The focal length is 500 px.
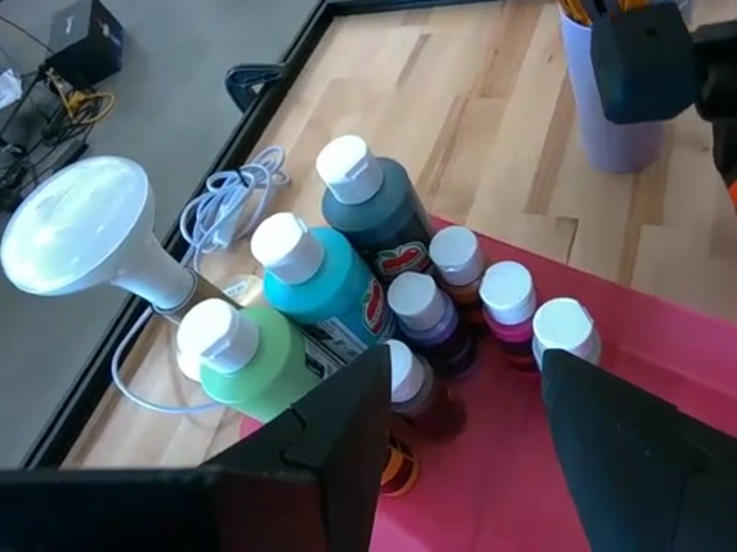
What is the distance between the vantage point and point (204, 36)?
2806mm

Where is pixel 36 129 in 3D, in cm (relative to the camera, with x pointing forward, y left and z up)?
(295.1, 182.8, 81.2)

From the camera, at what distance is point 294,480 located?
5.3cm

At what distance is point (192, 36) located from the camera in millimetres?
2860

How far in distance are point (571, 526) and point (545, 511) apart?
0.02 meters

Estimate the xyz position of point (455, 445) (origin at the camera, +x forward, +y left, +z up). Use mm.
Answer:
(313, -56, -109)

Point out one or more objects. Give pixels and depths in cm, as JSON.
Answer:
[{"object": "tray", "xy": [694, 365], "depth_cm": 26.7}]

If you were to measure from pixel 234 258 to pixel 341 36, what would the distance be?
1.049 ft

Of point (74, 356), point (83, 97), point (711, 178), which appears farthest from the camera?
point (83, 97)

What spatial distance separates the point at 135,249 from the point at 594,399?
283 mm

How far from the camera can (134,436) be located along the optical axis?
0.42 m

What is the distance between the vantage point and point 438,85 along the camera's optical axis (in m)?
0.50

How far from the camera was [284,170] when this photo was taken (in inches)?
20.55

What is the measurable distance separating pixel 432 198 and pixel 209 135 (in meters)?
2.07

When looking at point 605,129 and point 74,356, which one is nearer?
point 605,129

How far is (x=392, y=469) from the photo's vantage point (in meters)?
0.28

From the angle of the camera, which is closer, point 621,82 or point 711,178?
point 621,82

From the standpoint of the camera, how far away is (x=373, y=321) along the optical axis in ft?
0.89
